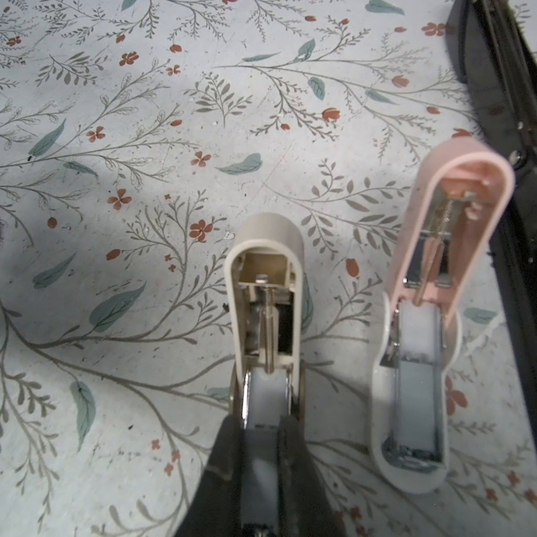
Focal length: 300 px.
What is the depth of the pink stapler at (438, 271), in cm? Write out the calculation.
Actual span: about 10.9 cm
Opposite edges: (390, 481), (470, 138)
Span in the image = sqrt((470 - 390)^2 + (481 - 138)^2) = 352 px
Depth = focal length * actual span / span in the image = 300 * 10.9 / 352 = 9.3 cm
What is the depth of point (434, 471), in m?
0.106
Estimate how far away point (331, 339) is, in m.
0.137
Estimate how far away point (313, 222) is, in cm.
16.3
